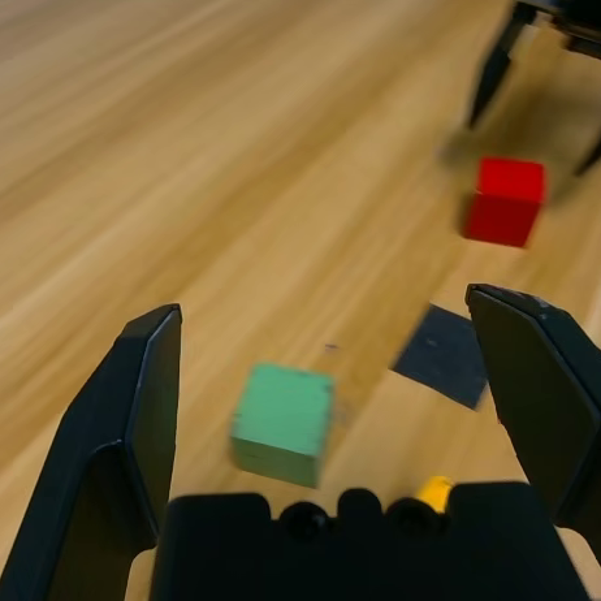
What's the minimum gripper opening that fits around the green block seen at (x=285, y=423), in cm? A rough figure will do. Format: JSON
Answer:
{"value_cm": 4}
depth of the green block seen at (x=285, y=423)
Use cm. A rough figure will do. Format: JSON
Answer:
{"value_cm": 23}
